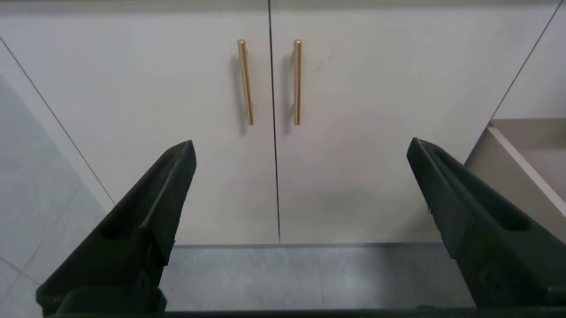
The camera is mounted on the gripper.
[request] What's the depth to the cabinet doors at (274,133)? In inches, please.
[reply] Around 22in
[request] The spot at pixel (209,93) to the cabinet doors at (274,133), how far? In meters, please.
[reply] Around 0.14m
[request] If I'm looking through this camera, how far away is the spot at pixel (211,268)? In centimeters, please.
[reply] Around 90cm
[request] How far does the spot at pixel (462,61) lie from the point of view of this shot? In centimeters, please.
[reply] Around 45cm
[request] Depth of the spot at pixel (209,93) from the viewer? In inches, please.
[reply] Around 19in
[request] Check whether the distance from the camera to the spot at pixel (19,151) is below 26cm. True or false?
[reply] False
